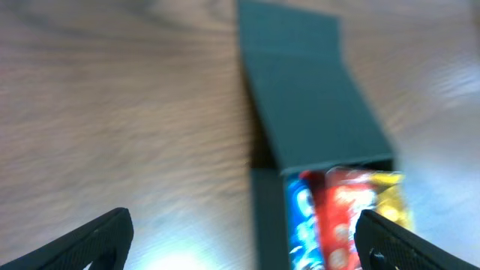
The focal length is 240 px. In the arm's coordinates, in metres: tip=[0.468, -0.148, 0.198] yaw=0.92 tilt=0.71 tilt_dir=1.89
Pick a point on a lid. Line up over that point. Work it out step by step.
Lid: at (324, 130)
Where the gripper would land: (161, 181)
Offset right in the picture ≈ 0.187 m
Offset up in the picture ≈ 0.065 m
Picture right, in the arm's axes = (cos(yaw), sin(yaw)) = (cos(0.92), sin(0.92)) = (0.606, 0.796)
Picture up, in the arm's axes = (-sin(yaw), cos(yaw)) = (-0.796, 0.606)
Move = offset right * picture right + offset up * picture up = 0.187 * (0.606, 0.796) + 0.065 * (-0.796, 0.606) = (0.062, 0.188) m
Goal = tip + move = (0.468, -0.148) + (0.062, 0.188) = (0.530, 0.040) m
Distance to move = sqrt(0.062^2 + 0.188^2) = 0.198 m
Already lined up (within 0.02 m)? 0.198 >= 0.02, so no
